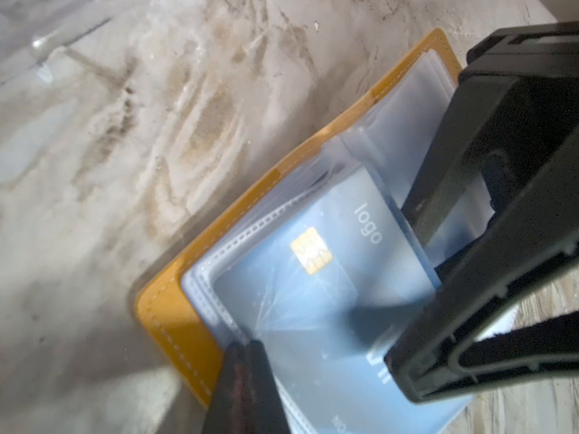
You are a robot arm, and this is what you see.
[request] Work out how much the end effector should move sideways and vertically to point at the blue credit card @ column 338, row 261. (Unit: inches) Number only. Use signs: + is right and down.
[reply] (+1.1, -0.9)
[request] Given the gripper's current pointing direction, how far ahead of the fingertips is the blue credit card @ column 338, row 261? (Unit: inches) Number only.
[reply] 0.6
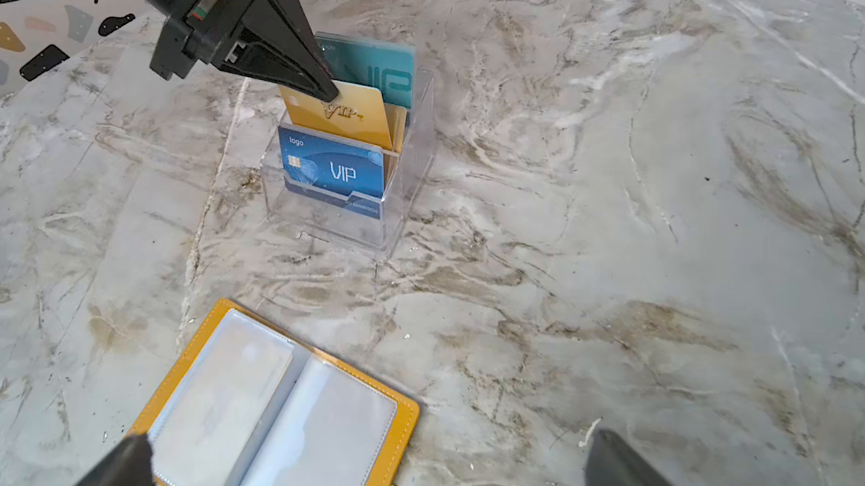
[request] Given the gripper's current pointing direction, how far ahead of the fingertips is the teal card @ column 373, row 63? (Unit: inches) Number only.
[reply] 11.6
